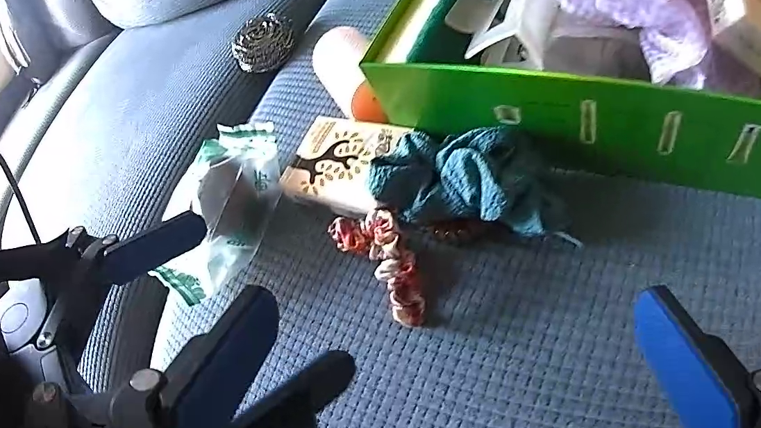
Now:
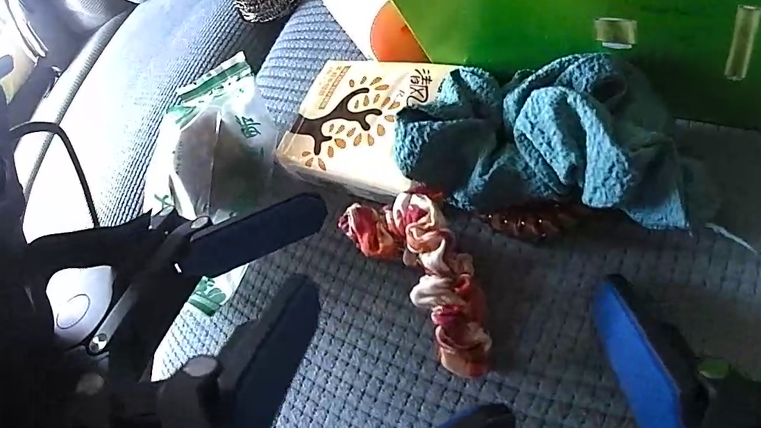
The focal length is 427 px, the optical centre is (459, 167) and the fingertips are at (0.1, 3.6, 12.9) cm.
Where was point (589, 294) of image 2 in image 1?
[490, 276]
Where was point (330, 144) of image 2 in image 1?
[322, 177]
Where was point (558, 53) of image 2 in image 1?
[473, 125]
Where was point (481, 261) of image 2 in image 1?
[421, 256]
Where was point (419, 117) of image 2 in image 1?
[384, 163]
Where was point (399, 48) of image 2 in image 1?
[370, 112]
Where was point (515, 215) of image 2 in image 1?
[442, 226]
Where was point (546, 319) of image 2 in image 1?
[462, 292]
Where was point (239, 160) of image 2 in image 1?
[249, 205]
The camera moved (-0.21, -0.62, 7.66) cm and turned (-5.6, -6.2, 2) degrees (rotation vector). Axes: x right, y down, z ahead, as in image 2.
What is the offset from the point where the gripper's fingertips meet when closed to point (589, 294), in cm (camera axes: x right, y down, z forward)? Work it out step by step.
Match in image 1: (490, 276)
Lens distortion: too large to triangulate
Estimated depth ≈ 11.9 cm
Right of the camera ≈ 3.9 cm
Down from the camera ≈ 3.8 cm
From the fingertips = (right, down, depth) - fingertips = (3.9, 3.8, 11.9) - (0.1, 3.6, 12.9) = (3.8, 0.2, -1.0) cm
If I closed now, would that point be between the fingertips? maybe
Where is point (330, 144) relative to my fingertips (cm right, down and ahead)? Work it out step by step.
Match in image 1: (322, 177)
Lens distortion: too large to triangulate
Estimated depth ≈ 15.5 cm
Right of the camera = (x - centre x) · depth / focal length = (330 - 459) · 15.5 / 427 = -4.7 cm
Down from the camera = (y - centre y) · depth / focal length = (144 - 167) · 15.5 / 427 = -0.8 cm
From the fingertips = (right, down, depth) - fingertips = (-4.7, -0.8, 15.5) - (0.1, 3.6, 12.9) = (-4.8, -4.4, 2.6) cm
If I closed now, would that point be between the fingertips? no
